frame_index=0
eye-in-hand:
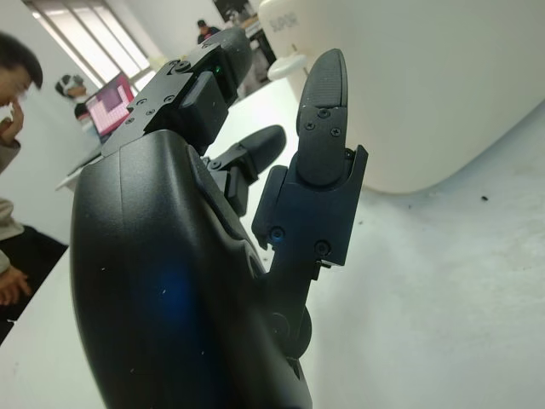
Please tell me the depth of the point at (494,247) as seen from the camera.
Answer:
approximately 14.0 cm
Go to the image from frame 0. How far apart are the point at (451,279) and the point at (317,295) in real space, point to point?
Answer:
approximately 8.3 cm
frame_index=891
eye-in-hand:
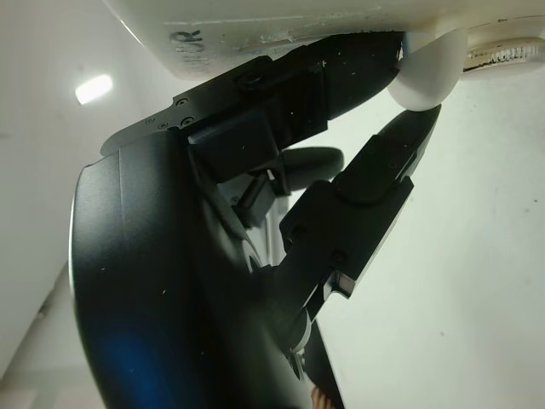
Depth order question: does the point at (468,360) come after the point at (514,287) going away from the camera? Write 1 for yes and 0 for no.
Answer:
1
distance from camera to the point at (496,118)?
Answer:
approximately 12.3 cm
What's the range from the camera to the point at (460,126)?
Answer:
approximately 14.3 cm
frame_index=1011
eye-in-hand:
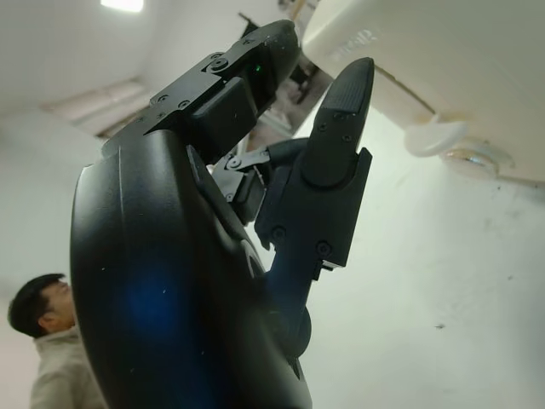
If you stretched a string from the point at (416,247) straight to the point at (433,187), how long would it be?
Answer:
approximately 6.1 cm
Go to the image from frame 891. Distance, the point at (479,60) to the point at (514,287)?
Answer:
approximately 13.0 cm
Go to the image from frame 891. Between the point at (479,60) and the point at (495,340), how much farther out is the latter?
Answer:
approximately 7.9 cm
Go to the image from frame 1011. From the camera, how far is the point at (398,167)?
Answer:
approximately 29.7 cm
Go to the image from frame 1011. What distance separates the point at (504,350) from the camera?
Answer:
approximately 14.9 cm
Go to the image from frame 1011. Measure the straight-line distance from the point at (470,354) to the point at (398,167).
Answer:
approximately 19.3 cm
